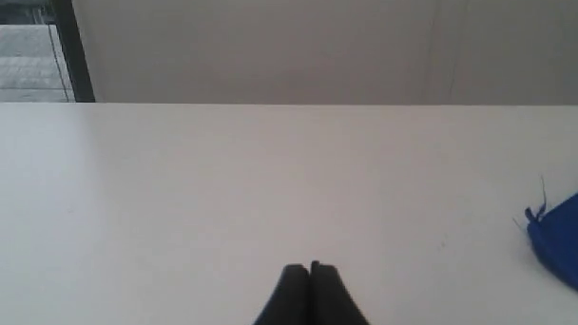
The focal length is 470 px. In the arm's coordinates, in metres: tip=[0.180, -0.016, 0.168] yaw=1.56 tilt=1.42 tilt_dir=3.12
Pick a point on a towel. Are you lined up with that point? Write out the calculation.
Towel: pixel (576, 248)
Going straight down, the gripper lands: below the image
Gap right in the image ≈ 0.250 m
Gap up in the image ≈ 0.244 m
Image right, in the arm's axes = (cos(yaw), sin(yaw)) = (cos(1.56), sin(1.56)) = (0.011, 1.000)
Image up, in the arm's axes = (-sin(yaw), cos(yaw)) = (-1.000, 0.011)
Move = gap right * image right + gap up * image up = 0.250 * (0.011, 1.000) + 0.244 * (-1.000, 0.011) = (-0.241, 0.253) m
Target = tip + move = (0.180, -0.016) + (-0.241, 0.253) = (-0.061, 0.237) m
Length of the move = sqrt((-0.241)^2 + 0.253^2) = 0.349 m
Lined up (within 0.02 m)? 0.349 >= 0.02, so no
